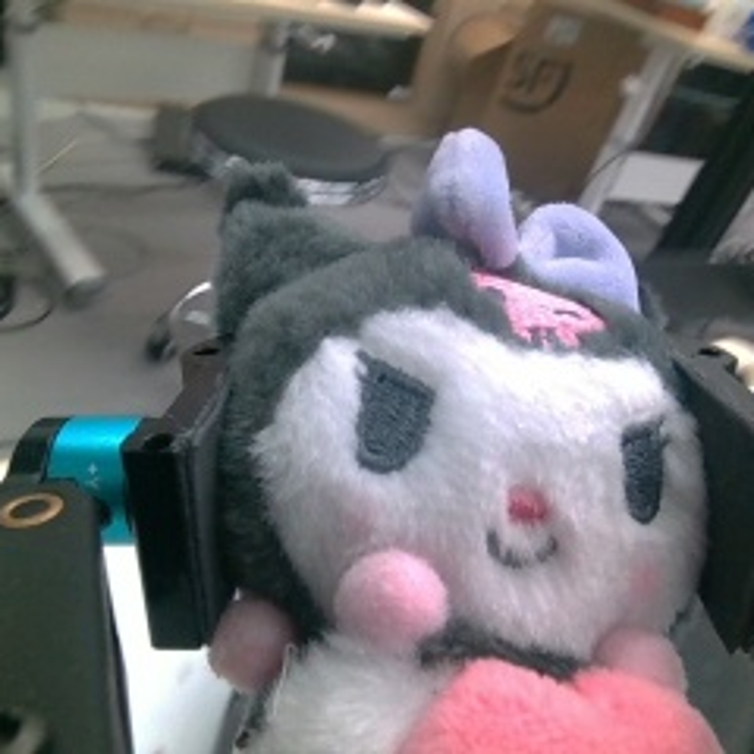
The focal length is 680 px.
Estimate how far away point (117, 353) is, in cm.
131.2
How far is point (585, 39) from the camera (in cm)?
218.4
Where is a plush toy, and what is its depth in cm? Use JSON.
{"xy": [460, 466], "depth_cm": 7.5}
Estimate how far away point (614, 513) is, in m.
0.078
